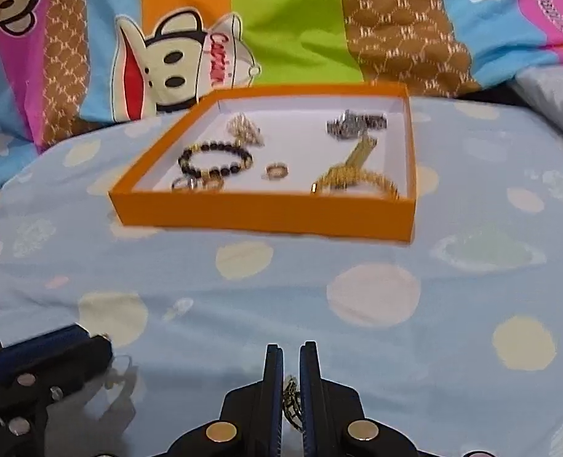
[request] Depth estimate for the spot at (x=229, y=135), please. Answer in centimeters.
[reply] 36.7 centimeters.
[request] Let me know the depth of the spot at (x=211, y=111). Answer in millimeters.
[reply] 398 millimeters.
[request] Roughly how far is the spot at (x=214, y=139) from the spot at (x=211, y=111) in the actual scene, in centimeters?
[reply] 5.3 centimeters.
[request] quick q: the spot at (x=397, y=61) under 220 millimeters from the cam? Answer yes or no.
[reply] No.
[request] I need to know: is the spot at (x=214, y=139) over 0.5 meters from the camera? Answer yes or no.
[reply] No.
